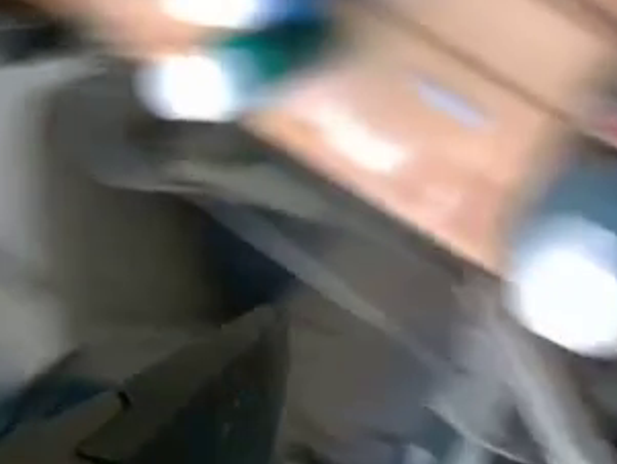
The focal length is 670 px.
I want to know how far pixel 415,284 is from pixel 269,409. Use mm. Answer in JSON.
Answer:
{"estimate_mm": 302}
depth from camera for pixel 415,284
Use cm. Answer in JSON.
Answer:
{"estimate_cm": 39.3}
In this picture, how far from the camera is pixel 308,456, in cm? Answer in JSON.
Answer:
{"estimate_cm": 79.5}
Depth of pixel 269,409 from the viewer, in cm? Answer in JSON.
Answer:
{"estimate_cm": 9.9}
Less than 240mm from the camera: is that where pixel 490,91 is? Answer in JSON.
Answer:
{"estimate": false}
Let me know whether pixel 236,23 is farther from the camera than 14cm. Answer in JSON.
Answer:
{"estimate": true}
